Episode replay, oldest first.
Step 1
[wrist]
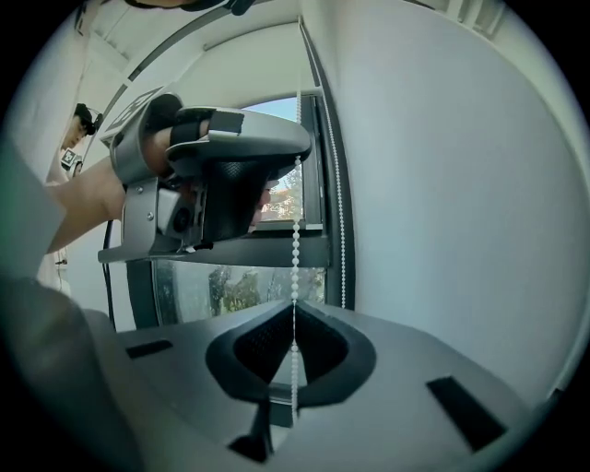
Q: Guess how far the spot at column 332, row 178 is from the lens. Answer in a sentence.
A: The distance from the camera to the spot at column 332, row 178 is 22.8cm.
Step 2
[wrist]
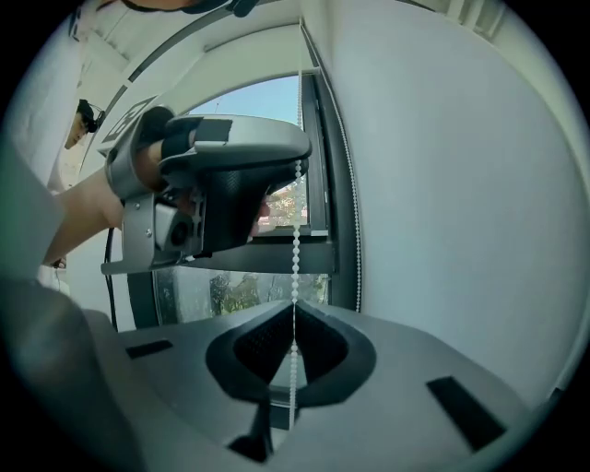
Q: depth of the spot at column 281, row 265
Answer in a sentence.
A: In camera coordinates, the spot at column 281, row 265 has a depth of 27.9cm.
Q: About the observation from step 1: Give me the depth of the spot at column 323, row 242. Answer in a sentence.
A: The z-distance from the camera to the spot at column 323, row 242 is 27.3cm.
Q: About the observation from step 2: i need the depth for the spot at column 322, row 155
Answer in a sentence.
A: In camera coordinates, the spot at column 322, row 155 has a depth of 27.5cm.
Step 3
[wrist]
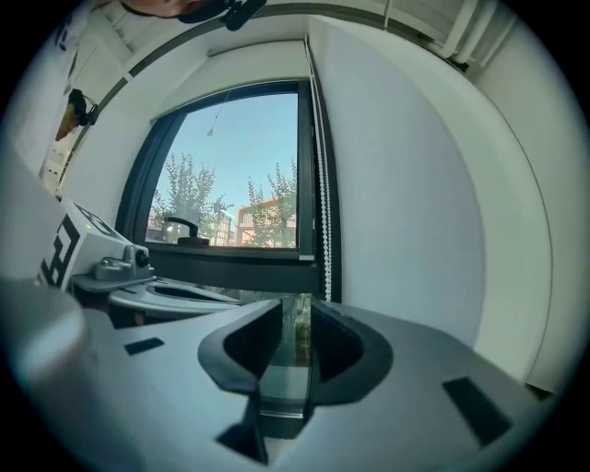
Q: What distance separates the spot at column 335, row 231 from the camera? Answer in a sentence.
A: The camera is separated from the spot at column 335, row 231 by 25.8cm.
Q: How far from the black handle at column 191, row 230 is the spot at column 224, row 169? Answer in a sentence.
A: Taking depth into account, the spot at column 224, row 169 and the black handle at column 191, row 230 are 20.9cm apart.
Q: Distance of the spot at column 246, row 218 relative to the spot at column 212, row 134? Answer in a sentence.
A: The 3D distance between the spot at column 212, row 134 and the spot at column 246, row 218 comes to 35.2cm.
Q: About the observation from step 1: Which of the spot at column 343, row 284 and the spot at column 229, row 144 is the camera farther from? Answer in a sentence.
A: Out of the spot at column 343, row 284 and the spot at column 229, row 144, the one further from the camera is the spot at column 343, row 284.
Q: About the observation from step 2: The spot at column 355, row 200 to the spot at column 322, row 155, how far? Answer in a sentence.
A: The real-world distance between the spot at column 355, row 200 and the spot at column 322, row 155 is approximately 13.5cm.
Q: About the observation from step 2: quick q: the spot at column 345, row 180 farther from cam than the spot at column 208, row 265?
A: no
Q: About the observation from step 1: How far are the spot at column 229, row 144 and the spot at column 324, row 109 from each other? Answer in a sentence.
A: The distance of the spot at column 229, row 144 from the spot at column 324, row 109 is about 27.4cm.
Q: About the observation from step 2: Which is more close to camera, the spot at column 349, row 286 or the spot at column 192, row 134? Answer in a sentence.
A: Comparing the spot at column 349, row 286 and the spot at column 192, row 134, the smaller distance from the camera belongs to the spot at column 192, row 134.
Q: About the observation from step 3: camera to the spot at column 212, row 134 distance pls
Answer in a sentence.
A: Looking through the camera, the spot at column 212, row 134 is about 38.7cm away.
